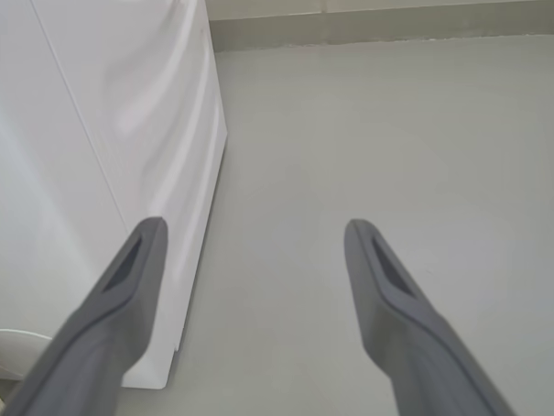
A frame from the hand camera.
(1) Range to pixel <1, 85>, in inches?
Solution: 8 inches
(2) Please report the distance between the lens and pixel <249, 186>. Answer in inches.
Solution: 27 inches
(3) depth of pixel <205, 387>
Answer in inches.
Solution: 18 inches
(4) Is pixel <321, 146> at a shallower depth than pixel <368, 47>?
Solution: yes
(5) Depth estimate for pixel <31, 205>, please. Answer in inches.
Solution: 10 inches
(6) From the camera, how far is pixel <200, 60>, in inches?
Solution: 23 inches
(7) What is the true 3D distance from pixel <31, 205> to pixel <205, 387>, in inches?
Solution: 11 inches
